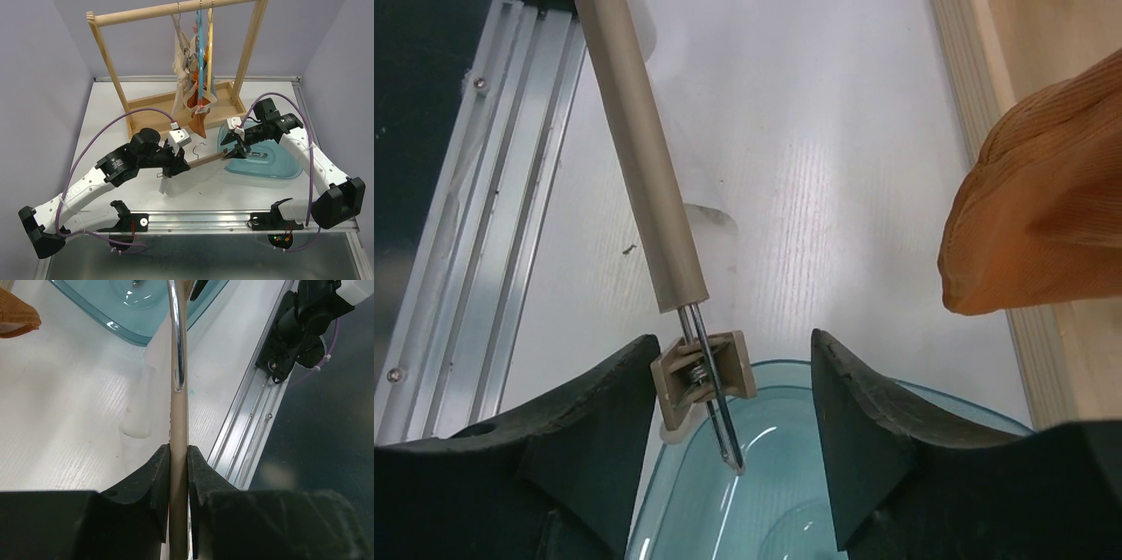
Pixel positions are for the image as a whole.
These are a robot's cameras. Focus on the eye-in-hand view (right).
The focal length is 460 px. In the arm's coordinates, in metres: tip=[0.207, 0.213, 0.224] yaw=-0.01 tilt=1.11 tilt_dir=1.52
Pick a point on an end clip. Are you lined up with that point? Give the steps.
End clip: at (704, 373)
Where the gripper would land if it went straight down: (733, 343)
Gap right in the image: about -0.009 m
Gap up in the image: about -0.011 m
Image right, in the arm's axes = (cos(yaw), sin(yaw)) = (cos(-0.01), sin(-0.01)) = (1.000, -0.010)
Image up, in the arm's axes = (-sin(yaw), cos(yaw)) = (0.010, 1.000)
Move = gap right * image right + gap up * image up = -0.009 * (1.000, -0.010) + (-0.011) * (0.010, 1.000) = (-0.009, -0.011) m
New position = tip + move = (0.207, 0.213) + (-0.009, -0.011) = (0.198, 0.202) m
Length of the move = sqrt((-0.009)^2 + (-0.011)^2) = 0.014 m
Lined up (within 0.02 m)? 0.014 < 0.02, so yes
